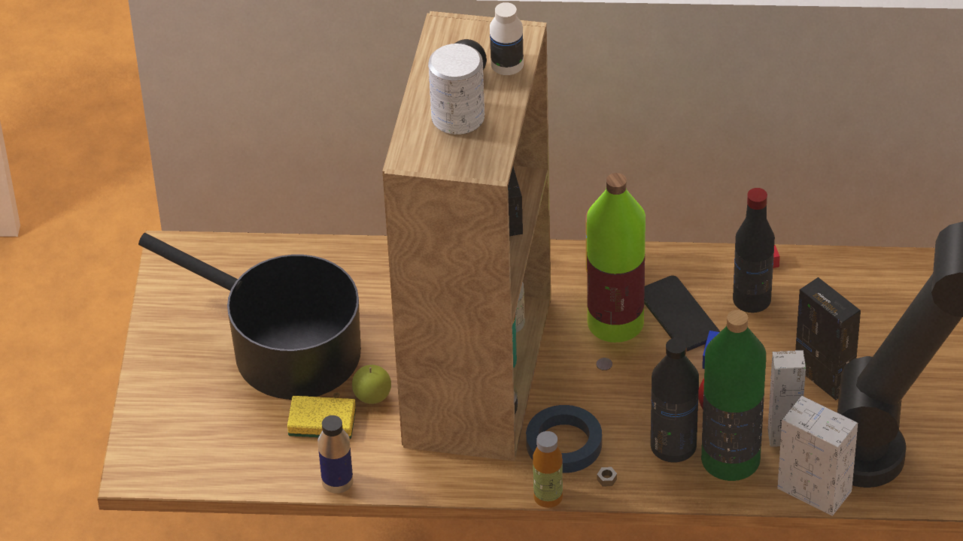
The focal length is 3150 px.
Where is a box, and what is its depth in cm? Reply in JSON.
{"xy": [817, 455], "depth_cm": 454.9}
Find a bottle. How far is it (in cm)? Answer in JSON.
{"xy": [733, 400], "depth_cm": 454.1}
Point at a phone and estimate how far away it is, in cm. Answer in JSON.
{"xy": [678, 312], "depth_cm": 489.7}
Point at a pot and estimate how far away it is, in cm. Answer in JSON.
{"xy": [286, 320], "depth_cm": 491.3}
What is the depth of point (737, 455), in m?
4.63
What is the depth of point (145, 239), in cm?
484.8
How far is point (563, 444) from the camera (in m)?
4.73
